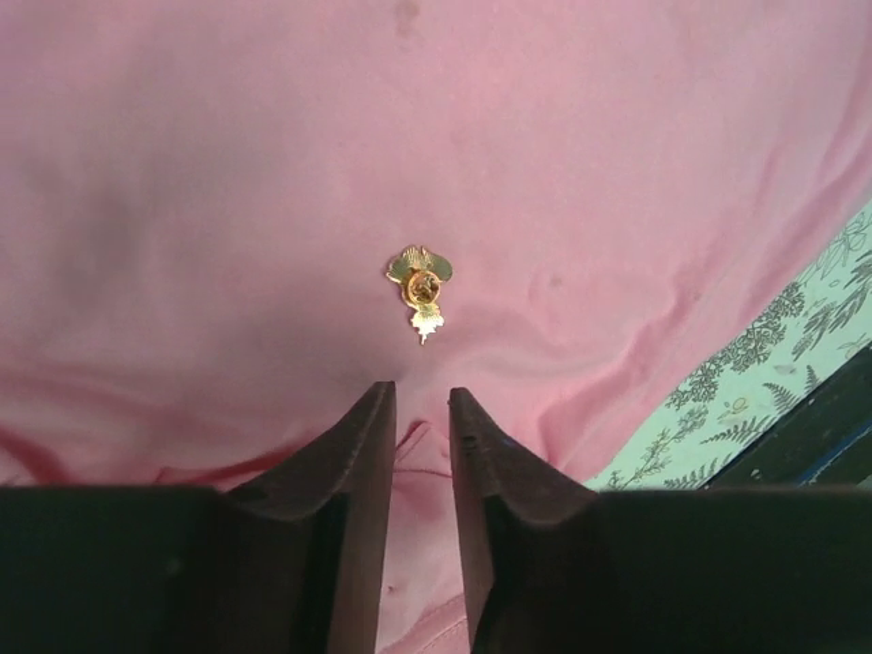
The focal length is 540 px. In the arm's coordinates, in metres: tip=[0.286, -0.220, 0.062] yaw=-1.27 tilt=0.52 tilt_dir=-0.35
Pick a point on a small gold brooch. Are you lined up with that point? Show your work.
Small gold brooch: at (418, 271)
Going straight down, the gripper lands at: (382, 333)
Offset right in the image ~ 0.012 m
Offset up in the image ~ 0.022 m
Image right, in the arm's axes = (cos(yaw), sin(yaw)) = (cos(-1.27), sin(-1.27)) = (0.296, -0.955)
Image up, in the arm's axes = (-sin(yaw), cos(yaw)) = (0.955, 0.296)
Move = offset right * image right + offset up * image up = 0.012 * (0.296, -0.955) + 0.022 * (0.955, 0.296) = (0.025, -0.005) m
Goal = tip + move = (0.286, -0.220) + (0.025, -0.005) = (0.311, -0.225) m
Distance to move = sqrt(0.025**2 + (-0.005)**2) = 0.025 m
Lined up (within 0.02 m)? 0.025 >= 0.02, so no
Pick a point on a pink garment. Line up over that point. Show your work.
Pink garment: at (624, 169)
Going straight down, the gripper lands at: (382, 333)
Offset right in the image ~ 0.087 m
Offset up in the image ~ 0.051 m
Image right, in the arm's axes = (cos(yaw), sin(yaw)) = (cos(-1.27), sin(-1.27)) = (0.296, -0.955)
Image up, in the arm's axes = (-sin(yaw), cos(yaw)) = (0.955, 0.296)
Move = offset right * image right + offset up * image up = 0.087 * (0.296, -0.955) + 0.051 * (0.955, 0.296) = (0.074, -0.068) m
Goal = tip + move = (0.286, -0.220) + (0.074, -0.068) = (0.360, -0.288) m
Distance to move = sqrt(0.074**2 + (-0.068)**2) = 0.100 m
Lined up already (within 0.02 m)? 0.100 >= 0.02, so no
